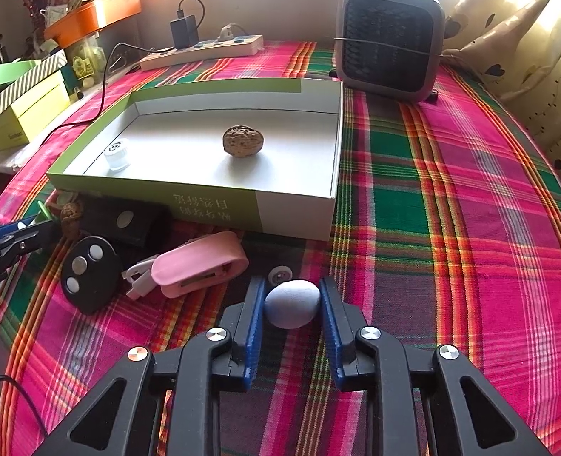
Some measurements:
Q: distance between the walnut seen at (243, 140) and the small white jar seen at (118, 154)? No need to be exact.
4 in
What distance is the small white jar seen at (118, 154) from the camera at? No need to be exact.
7 in
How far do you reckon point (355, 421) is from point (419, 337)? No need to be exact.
2 in
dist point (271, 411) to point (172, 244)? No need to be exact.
4 in
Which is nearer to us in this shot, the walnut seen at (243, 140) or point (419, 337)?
Point (419, 337)
